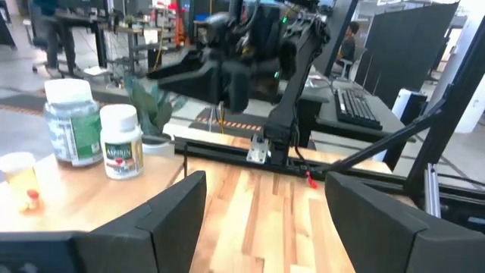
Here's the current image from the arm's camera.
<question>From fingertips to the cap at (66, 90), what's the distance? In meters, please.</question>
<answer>0.316 meters</answer>
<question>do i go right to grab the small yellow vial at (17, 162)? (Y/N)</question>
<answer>N</answer>
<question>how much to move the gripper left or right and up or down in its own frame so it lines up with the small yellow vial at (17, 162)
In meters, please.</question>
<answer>left 0.244 meters and down 0.053 meters</answer>
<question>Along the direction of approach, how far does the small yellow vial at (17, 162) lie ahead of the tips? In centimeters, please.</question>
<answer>12.9 centimeters</answer>
